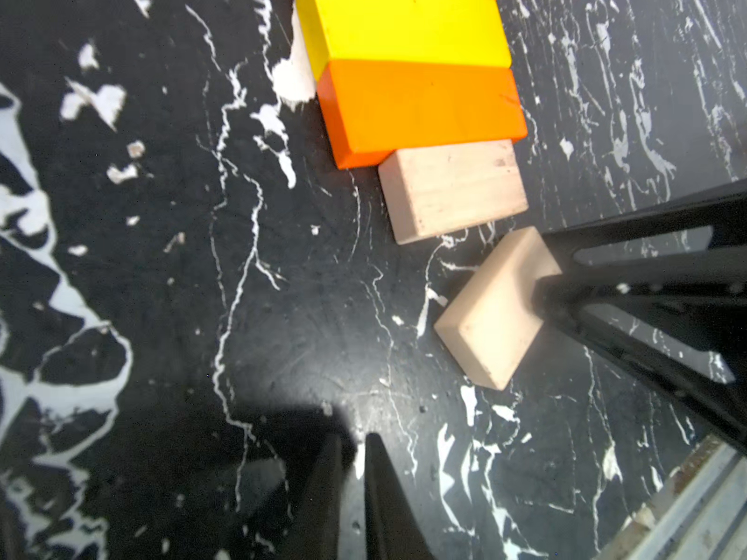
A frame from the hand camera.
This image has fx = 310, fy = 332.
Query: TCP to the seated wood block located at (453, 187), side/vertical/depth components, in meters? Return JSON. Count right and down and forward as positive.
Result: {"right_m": 0.03, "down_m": -0.06, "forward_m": 0.05}
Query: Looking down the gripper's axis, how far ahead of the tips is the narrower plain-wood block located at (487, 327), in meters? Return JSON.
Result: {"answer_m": 0.03}
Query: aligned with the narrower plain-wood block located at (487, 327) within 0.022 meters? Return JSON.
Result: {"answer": false}
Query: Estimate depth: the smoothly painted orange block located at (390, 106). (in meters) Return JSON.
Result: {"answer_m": 0.10}
